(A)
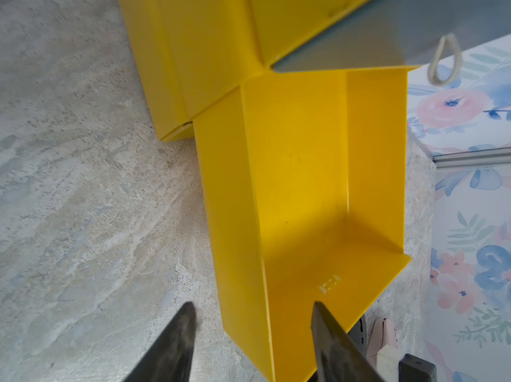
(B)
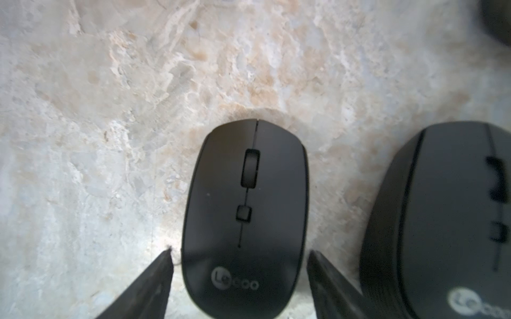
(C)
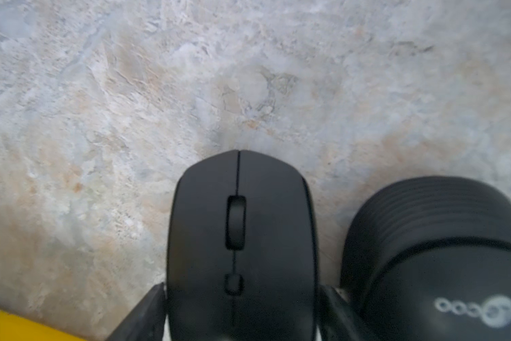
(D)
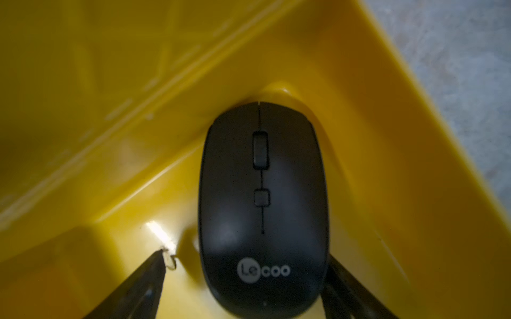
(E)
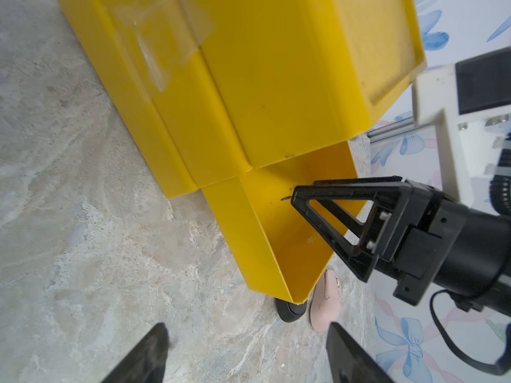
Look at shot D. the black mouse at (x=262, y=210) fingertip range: 3cm
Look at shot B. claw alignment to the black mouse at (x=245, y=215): Left by 0cm / up by 3cm
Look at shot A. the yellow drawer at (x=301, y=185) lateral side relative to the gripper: Right
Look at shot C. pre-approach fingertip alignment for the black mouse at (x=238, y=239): Left by 0cm / up by 3cm
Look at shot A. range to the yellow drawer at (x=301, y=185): 22cm
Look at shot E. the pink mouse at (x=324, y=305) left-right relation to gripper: Right
